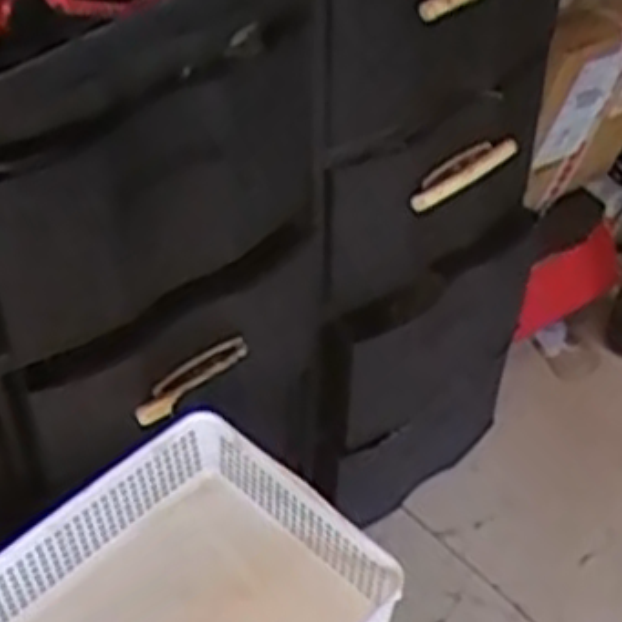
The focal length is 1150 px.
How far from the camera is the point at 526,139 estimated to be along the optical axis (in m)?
1.235

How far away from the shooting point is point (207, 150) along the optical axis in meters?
0.842

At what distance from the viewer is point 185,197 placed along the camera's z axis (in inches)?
33.83

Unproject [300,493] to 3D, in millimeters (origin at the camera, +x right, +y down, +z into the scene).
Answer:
(-9, 151, 955)

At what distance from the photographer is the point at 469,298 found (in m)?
1.308

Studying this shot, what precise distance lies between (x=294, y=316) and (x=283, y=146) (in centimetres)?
19.4

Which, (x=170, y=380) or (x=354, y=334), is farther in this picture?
(x=354, y=334)

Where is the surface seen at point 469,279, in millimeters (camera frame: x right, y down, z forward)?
(175, -34, 1293)

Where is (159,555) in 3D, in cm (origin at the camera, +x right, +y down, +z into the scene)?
(-13.1, 21.2, 99.4)

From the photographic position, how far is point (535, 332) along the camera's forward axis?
1648 mm

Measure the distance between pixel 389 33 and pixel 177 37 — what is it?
267 millimetres

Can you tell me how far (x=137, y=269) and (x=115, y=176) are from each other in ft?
0.317

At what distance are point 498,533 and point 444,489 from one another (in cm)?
8.9

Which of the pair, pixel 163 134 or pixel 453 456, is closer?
pixel 163 134

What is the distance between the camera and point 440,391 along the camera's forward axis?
1.377m

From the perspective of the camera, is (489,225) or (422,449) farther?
(422,449)

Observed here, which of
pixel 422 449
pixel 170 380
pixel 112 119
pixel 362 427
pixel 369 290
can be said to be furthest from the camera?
pixel 422 449

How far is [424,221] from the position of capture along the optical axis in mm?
1188

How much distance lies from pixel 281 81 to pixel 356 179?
20.1 centimetres

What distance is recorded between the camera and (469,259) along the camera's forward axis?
50.03 inches

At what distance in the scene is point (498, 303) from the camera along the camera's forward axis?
1.364 meters

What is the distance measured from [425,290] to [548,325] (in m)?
0.490

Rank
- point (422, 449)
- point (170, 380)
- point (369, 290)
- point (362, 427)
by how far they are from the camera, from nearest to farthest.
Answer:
point (170, 380) → point (369, 290) → point (362, 427) → point (422, 449)
